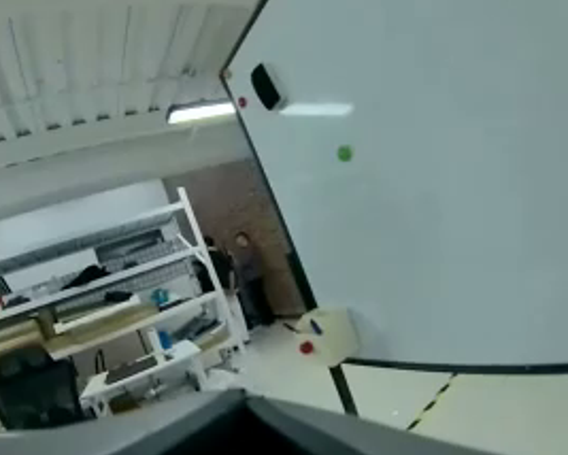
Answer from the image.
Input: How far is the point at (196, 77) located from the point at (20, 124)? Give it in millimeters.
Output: 1698 mm.
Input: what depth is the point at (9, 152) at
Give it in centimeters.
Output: 230.5 cm.
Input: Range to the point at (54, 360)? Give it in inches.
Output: 60.5 in.
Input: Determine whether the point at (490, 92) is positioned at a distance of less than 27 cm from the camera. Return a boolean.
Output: False
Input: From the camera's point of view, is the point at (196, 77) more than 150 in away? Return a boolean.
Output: False
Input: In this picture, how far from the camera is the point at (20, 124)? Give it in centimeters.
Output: 221.6 cm.
